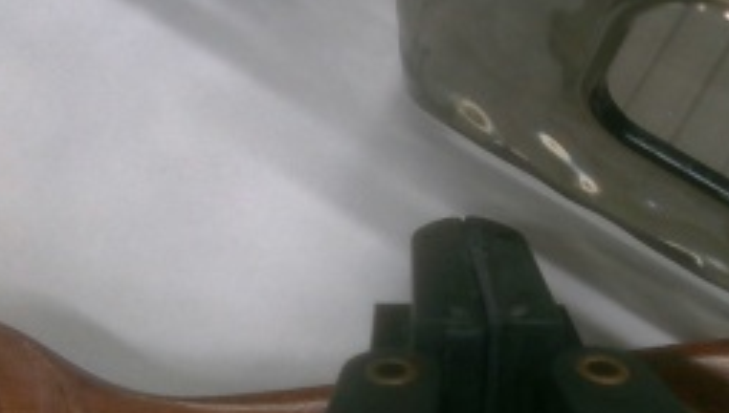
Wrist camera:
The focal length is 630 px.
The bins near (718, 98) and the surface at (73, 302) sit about 12.7 cm from each other.
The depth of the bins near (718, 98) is 11.4 cm.
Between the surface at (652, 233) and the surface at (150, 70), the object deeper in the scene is the surface at (150, 70).
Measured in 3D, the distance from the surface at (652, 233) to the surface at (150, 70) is 10.3 cm.
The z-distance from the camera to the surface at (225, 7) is 13.5 cm.
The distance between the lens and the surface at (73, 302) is 12.0 cm.
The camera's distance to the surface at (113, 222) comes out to 12.4 cm.
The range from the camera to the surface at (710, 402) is 8.0 cm.
